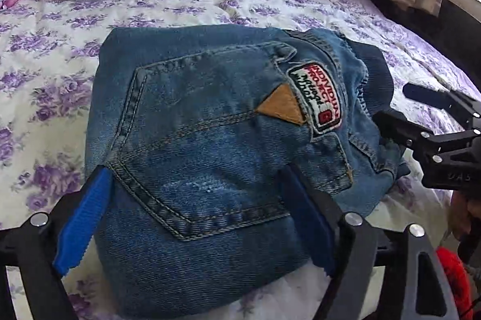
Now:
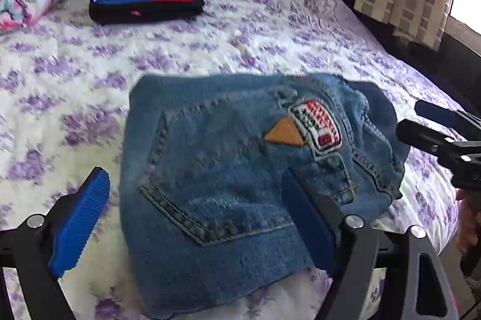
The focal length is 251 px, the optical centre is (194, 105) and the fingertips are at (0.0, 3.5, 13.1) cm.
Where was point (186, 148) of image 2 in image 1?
[162, 114]
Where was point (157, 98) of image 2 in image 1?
[128, 54]
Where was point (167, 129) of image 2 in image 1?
[139, 91]
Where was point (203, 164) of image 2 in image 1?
[181, 135]
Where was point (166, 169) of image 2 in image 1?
[138, 141]
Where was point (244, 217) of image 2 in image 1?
[232, 205]
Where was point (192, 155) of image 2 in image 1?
[169, 123]
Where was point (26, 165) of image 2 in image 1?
out of view
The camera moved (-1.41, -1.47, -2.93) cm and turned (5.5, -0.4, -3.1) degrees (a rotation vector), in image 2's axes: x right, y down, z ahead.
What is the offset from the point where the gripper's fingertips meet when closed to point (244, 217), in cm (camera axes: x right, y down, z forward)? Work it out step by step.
In image 1: (232, 205)
Lens distortion: too large to triangulate
Depth by eye ≈ 11.7 cm
Right of the camera ≈ 2.5 cm
Down from the camera ≈ 5.7 cm
Offset = (right, down, depth) − fingertips = (2.5, 5.7, 11.7) − (0.0, 3.5, 13.1) = (2.5, 2.2, -1.4) cm
Would the fingertips close on that exact spot? maybe
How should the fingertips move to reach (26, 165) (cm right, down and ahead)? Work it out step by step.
In image 1: out of view, so can't triangulate
Depth by eye ≈ 18.9 cm
Right of the camera ≈ -15.6 cm
Down from the camera ≈ 5.5 cm
Offset = (right, down, depth) − fingertips = (-15.6, 5.5, 18.9) − (0.0, 3.5, 13.1) = (-15.6, 2.0, 5.8) cm
Would the fingertips close on that exact spot? no
